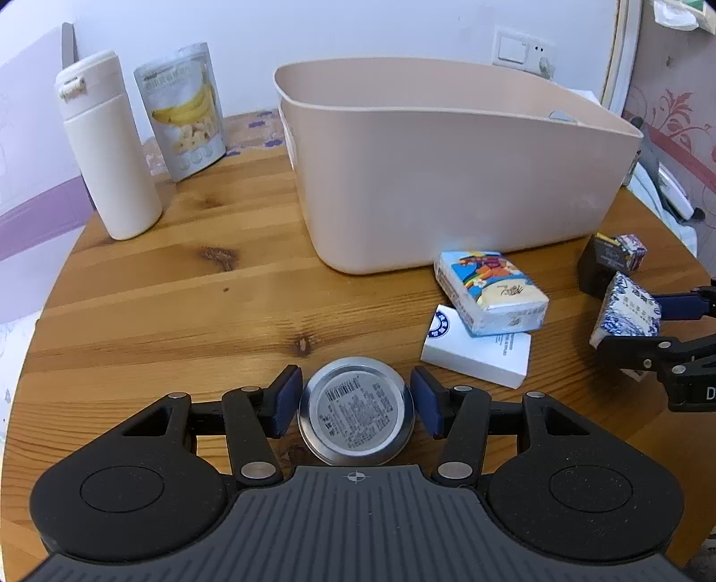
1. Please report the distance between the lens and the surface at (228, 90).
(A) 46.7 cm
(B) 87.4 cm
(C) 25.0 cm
(A) 46.7 cm
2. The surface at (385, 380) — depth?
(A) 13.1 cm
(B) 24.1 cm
(A) 13.1 cm
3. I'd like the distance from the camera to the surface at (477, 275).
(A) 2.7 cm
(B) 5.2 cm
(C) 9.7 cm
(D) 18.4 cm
(D) 18.4 cm
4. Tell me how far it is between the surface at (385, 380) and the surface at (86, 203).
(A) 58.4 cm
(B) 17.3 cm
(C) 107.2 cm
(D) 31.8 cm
(A) 58.4 cm
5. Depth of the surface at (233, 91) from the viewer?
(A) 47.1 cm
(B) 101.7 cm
(A) 47.1 cm
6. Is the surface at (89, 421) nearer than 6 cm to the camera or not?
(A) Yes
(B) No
(B) No
